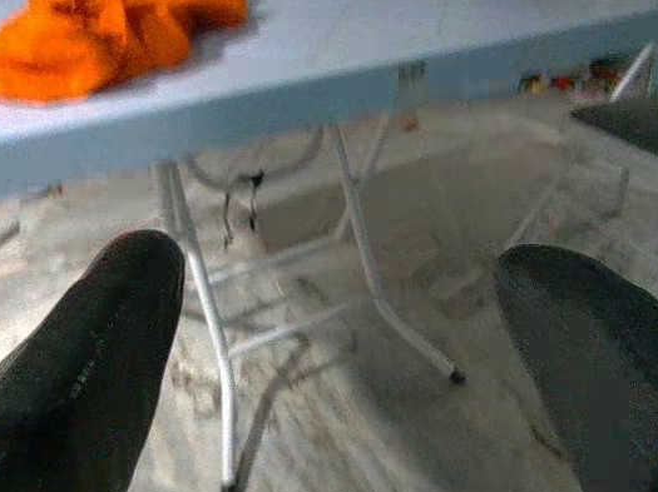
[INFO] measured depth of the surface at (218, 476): 36.0 in
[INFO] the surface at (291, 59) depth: 17.5 in
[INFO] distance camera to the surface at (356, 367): 43.2 in
